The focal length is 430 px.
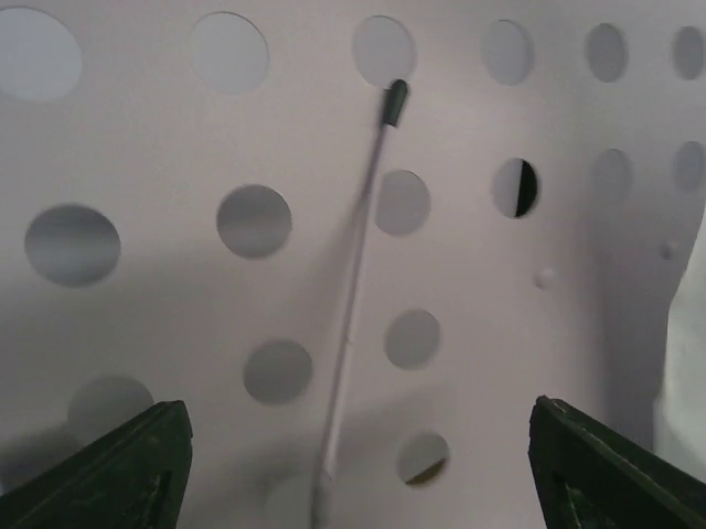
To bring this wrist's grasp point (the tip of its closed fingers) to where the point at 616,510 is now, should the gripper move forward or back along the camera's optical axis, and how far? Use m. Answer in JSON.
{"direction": "back", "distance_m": 0.031}

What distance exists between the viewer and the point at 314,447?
0.427 ft

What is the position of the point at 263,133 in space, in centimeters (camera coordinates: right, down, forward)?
(-2.6, -3.8, 12.0)

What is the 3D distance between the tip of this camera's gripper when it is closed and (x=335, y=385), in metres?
0.037

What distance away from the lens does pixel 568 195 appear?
161 mm

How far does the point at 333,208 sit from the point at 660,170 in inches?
5.74

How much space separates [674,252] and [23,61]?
236mm

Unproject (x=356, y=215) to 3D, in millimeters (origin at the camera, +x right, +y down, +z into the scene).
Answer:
(0, -16, 132)

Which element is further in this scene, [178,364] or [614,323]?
[614,323]

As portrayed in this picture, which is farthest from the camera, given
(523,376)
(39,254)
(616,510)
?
(523,376)

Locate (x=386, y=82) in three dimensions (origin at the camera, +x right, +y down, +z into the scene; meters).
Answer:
(0.009, -0.057, 0.132)

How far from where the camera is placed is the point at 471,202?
14.5 centimetres

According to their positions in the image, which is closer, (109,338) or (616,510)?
(616,510)

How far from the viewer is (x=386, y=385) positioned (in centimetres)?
13.6

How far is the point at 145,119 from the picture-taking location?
0.359 ft

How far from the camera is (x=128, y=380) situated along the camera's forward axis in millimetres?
111

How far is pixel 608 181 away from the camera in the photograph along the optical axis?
16.9cm

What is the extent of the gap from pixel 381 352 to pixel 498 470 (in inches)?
2.55

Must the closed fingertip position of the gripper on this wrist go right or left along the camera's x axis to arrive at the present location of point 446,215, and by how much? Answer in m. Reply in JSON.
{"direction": "right", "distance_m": 0.028}

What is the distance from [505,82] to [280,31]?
0.256 ft

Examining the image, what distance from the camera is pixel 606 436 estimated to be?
71mm

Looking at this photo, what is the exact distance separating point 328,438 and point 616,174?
0.148m

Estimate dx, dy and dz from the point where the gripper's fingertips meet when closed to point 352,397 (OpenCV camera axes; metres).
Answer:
(-0.002, 0.005, 0.038)

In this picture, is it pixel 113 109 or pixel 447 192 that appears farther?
pixel 447 192

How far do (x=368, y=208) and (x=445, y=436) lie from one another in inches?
3.17

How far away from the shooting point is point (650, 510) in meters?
0.057

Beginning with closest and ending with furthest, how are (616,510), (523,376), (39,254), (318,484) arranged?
(616,510), (39,254), (318,484), (523,376)
